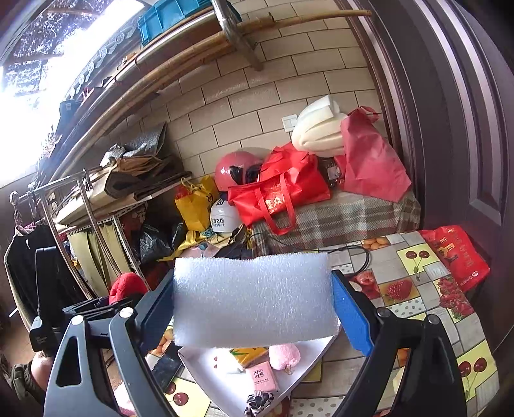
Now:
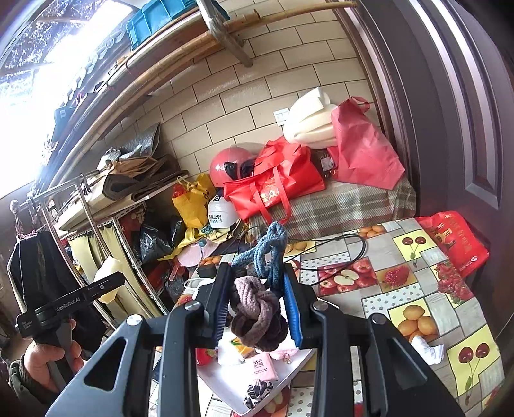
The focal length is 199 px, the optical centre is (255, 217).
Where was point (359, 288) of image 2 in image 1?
hidden
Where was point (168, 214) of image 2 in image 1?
[171, 215]
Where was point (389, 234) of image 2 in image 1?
[393, 247]
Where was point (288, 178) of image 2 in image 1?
[294, 185]
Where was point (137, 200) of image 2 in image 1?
[140, 200]
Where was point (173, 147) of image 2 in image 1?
[178, 147]
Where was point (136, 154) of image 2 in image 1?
[140, 152]
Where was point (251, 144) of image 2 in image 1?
[258, 149]
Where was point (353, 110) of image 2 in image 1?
[363, 120]
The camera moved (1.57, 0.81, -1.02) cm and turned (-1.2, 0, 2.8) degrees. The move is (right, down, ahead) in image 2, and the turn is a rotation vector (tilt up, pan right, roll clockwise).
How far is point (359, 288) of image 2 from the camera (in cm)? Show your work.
In image 1: hidden, so can't triangulate
Depth by eye ≈ 42.2 cm
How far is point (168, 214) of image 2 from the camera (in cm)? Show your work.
In image 1: (171, 215)
Lens distortion: too large to triangulate
Depth by eye ≈ 117.4 cm
